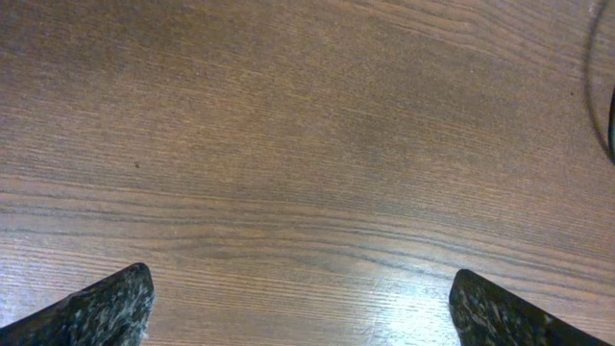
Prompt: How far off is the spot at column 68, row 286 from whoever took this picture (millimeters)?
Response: 179 millimeters

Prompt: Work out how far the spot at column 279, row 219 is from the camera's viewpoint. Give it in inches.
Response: 7.9 inches

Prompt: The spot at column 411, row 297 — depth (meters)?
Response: 0.222 meters

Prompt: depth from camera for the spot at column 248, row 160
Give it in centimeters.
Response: 19.5 centimeters

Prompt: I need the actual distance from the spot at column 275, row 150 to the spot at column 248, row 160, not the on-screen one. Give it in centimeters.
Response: 1.8 centimeters

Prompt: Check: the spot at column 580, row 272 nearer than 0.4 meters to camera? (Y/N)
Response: Y

